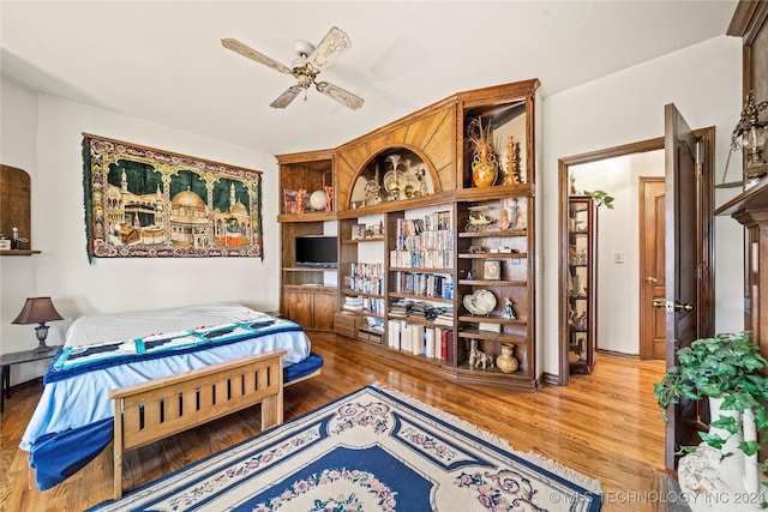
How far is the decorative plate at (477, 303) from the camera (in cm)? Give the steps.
Opposite edges: (462, 302), (497, 302)
Real size ≈ 34.2 cm
Size in pixels = 497 − 462 = 35 px
Focal length ≈ 290 px
Distance = focal length × real size ÷ size in pixels = 290 × 34.2 ÷ 35 = 283.4 cm
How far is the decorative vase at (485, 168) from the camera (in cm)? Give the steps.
Opposite edges: (485, 143), (484, 187)
Real size ≈ 41.5 cm
Size in pixels = √((485 − 484)² + (187 − 143)²) = 44 px
Distance = focal length × real size ÷ size in pixels = 290 × 41.5 ÷ 44 = 273.5 cm
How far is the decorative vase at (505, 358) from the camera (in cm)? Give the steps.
Opposite edges: (507, 343), (507, 373)
Real size ≈ 28.4 cm
Size in pixels = 373 − 343 = 30 px
Distance = focal length × real size ÷ size in pixels = 290 × 28.4 ÷ 30 = 274.5 cm
